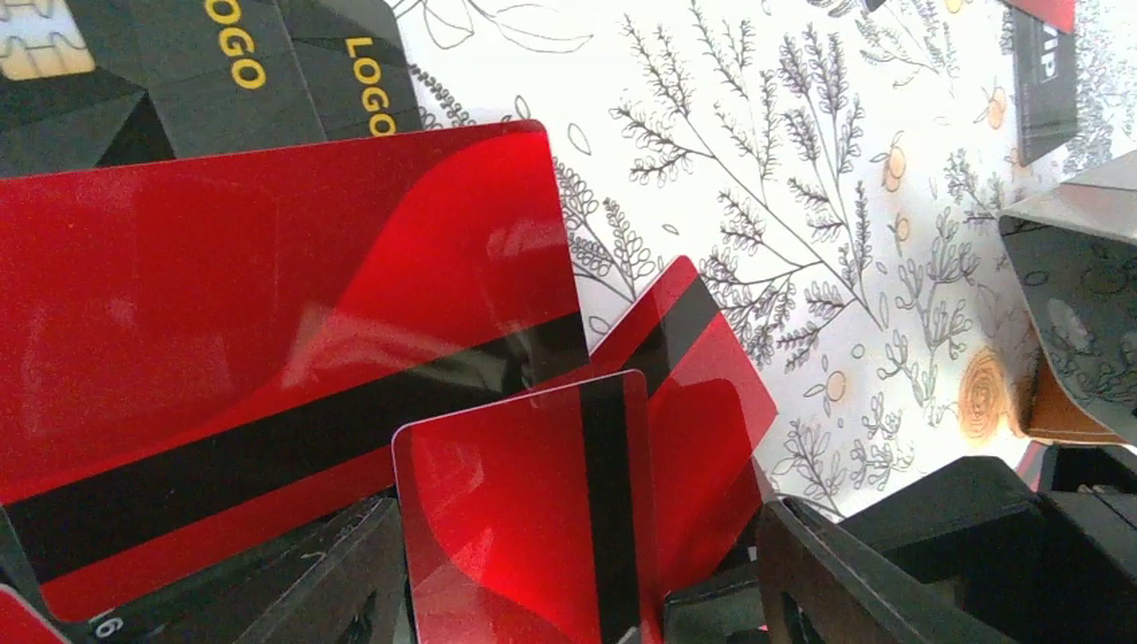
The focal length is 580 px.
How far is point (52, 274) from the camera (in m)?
0.070
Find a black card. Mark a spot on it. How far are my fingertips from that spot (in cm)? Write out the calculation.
Where the fingertips would meet: at (582, 530), depth ~ 9.5 cm
Black card: at (341, 30), depth ~ 8.7 cm
Ahead = object depth - fingertip depth = 8.7 - 9.5 = -0.8 cm
Right of the fingertips ~ -3.7 cm
Down from the fingertips ~ -7.8 cm
Distance = sqrt(ahead**2 + right**2 + down**2) = sqrt((-0.8)**2 + (-3.7)**2 + (-7.8)**2) = 8.7 cm
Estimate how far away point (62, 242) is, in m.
0.070
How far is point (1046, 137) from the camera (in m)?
0.228
